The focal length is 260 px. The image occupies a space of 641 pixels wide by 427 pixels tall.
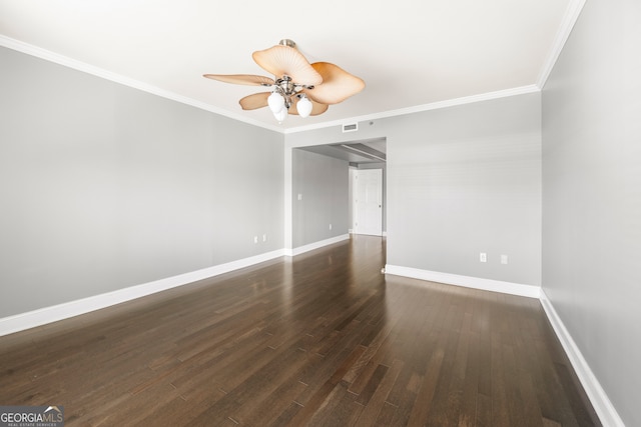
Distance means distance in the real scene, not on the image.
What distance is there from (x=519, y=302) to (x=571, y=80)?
7.75 feet

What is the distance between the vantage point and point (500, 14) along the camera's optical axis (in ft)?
6.35

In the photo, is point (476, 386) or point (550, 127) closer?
point (476, 386)

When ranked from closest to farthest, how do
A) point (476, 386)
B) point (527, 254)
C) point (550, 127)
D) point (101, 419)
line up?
point (101, 419)
point (476, 386)
point (550, 127)
point (527, 254)

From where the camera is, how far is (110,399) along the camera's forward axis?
1.59 m

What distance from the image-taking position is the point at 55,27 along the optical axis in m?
2.11

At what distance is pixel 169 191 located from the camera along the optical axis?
136 inches

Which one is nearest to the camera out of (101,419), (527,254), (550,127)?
(101,419)

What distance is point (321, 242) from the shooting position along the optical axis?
6332mm

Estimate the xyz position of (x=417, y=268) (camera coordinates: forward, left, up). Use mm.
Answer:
(3963, -1470, -838)

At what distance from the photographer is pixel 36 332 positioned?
2.35 meters

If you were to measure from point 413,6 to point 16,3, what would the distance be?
2.81 meters

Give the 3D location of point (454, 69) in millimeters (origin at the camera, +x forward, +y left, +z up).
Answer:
(2758, -1415, 1526)

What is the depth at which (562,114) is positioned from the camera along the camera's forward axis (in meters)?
2.24

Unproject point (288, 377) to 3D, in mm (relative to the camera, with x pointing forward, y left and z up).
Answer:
(1782, 216, -1123)

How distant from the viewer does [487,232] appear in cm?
346

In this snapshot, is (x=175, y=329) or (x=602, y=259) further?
(x=175, y=329)

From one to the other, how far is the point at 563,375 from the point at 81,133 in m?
4.66

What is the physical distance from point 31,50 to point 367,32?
3027 mm

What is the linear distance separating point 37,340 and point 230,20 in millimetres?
3106

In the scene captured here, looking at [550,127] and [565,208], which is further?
[550,127]

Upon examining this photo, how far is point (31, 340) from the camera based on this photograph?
2223 millimetres

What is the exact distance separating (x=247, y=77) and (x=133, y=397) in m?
2.29
